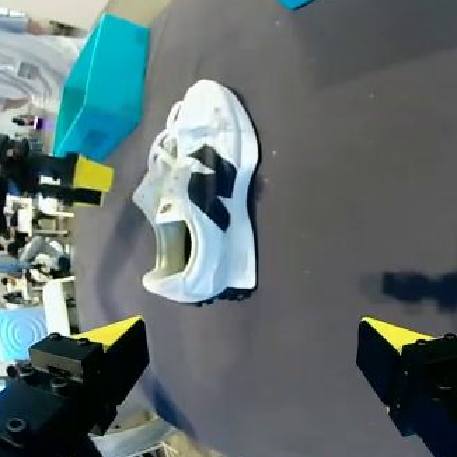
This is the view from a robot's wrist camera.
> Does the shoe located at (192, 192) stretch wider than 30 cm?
no
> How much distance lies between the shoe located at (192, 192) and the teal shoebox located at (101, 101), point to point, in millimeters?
389 mm
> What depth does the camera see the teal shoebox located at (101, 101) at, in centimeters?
52.0 cm
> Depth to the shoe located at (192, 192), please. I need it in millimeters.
309 mm
